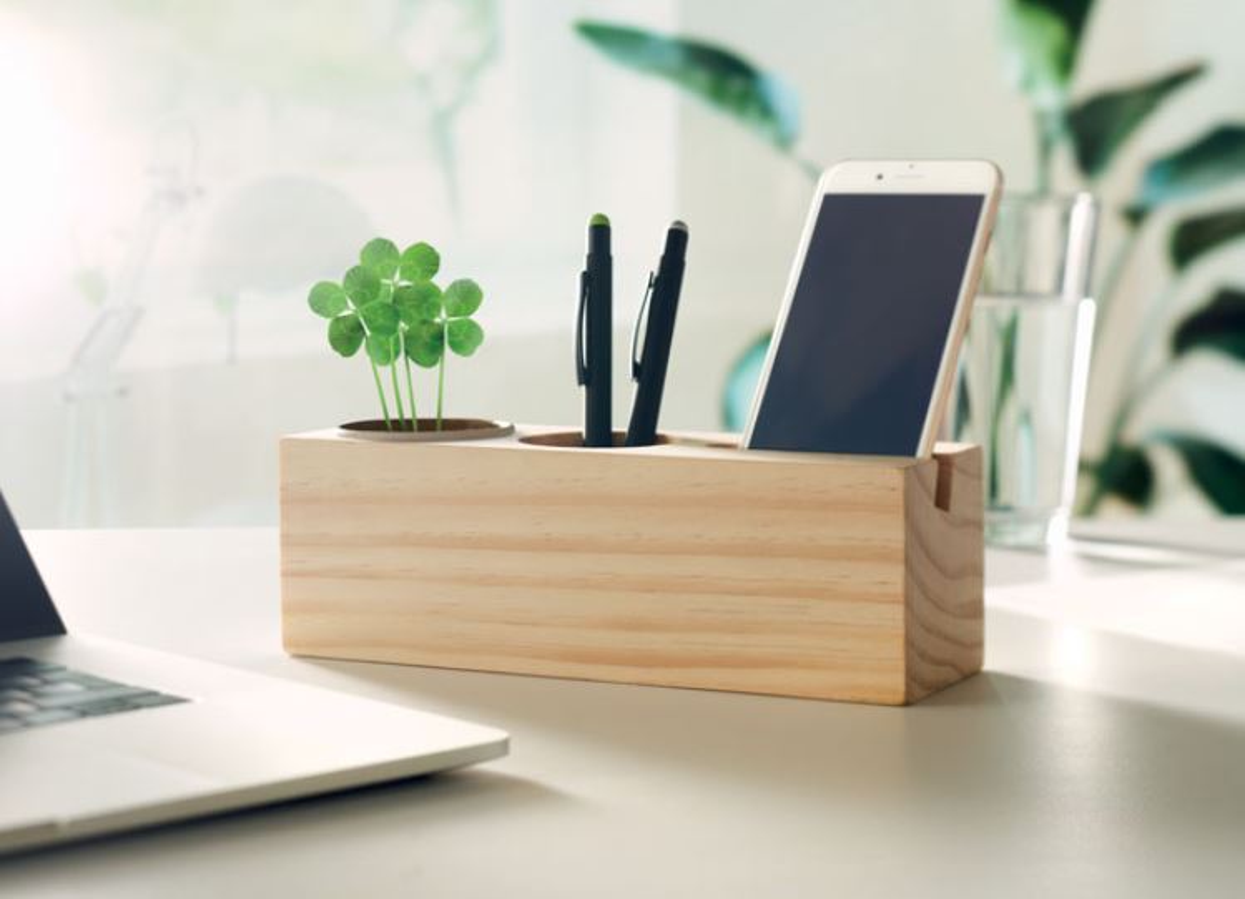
<question>Give me the direct distance from the spot at (918, 281) to the wooden desk organizer @ (635, 562). Give it in meters.</question>
<answer>0.141 m</answer>
<question>How far away does the wooden desk organizer @ (635, 562) sit from the point where this was shot? Give it in meters.</question>
<answer>0.954 m</answer>
<question>What's the spatial distance between the pen clip @ (580, 331) and the smartphone @ (876, 309)? Give it in meters.</question>
<answer>0.112 m</answer>
